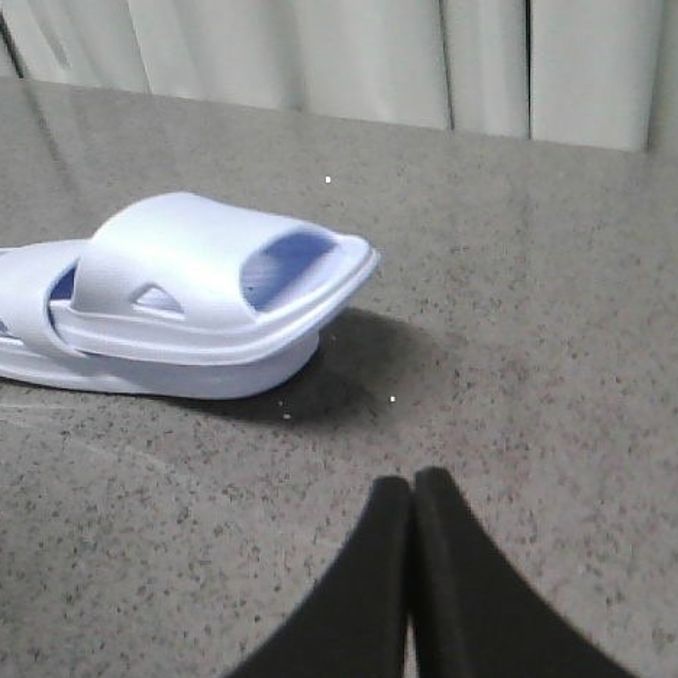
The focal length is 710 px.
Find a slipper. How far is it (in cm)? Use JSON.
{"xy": [197, 297], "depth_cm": 29.9}
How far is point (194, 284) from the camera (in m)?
0.300
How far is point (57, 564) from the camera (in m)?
0.292
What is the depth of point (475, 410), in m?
0.339
